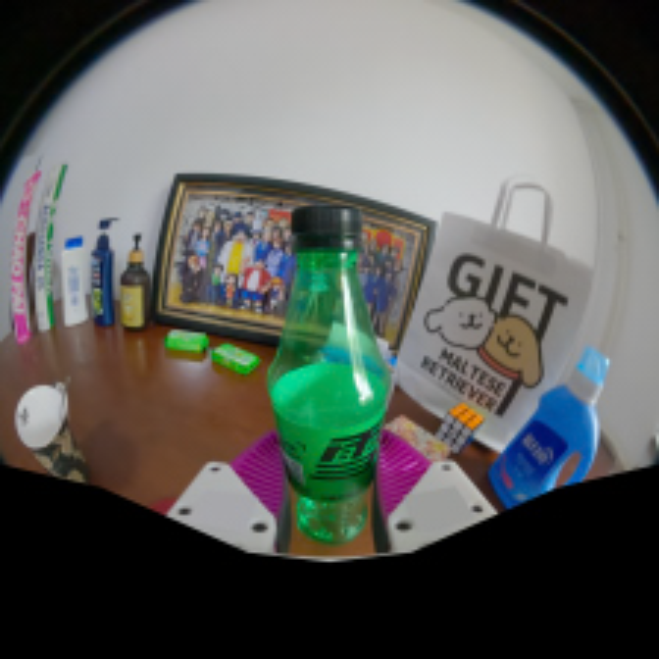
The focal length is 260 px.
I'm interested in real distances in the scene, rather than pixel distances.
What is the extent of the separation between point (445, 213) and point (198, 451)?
53.4 centimetres

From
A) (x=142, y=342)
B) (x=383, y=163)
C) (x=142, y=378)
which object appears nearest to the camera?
(x=142, y=378)

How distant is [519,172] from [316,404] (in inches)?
39.38

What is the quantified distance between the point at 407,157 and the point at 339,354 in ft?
2.172

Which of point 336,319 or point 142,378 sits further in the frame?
point 142,378

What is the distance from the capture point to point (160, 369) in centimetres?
36.7

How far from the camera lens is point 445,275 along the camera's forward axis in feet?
1.370

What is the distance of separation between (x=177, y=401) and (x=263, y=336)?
0.810 feet

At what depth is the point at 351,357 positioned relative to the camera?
0.311 feet

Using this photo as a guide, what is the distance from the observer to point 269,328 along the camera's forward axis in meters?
0.540

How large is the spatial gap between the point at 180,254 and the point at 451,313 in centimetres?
56.4

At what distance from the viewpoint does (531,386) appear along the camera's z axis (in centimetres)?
29.8

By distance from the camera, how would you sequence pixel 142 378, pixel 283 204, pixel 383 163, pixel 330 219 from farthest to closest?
pixel 383 163 > pixel 283 204 > pixel 142 378 > pixel 330 219

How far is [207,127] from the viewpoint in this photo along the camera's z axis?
1.430ft

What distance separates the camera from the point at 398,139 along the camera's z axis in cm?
51.5

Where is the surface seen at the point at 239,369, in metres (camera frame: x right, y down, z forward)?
(-0.155, 0.070, 0.421)

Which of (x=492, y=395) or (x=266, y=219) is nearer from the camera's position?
(x=492, y=395)

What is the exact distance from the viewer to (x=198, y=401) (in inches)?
13.05

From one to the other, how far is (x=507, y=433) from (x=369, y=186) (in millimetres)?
606

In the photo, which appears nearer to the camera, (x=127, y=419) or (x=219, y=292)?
(x=127, y=419)

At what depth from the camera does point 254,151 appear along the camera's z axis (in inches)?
19.16

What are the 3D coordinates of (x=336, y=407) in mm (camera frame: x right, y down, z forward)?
(3, 29, 92)

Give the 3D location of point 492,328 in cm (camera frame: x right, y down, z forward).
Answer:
(26.1, -0.1, 35.4)
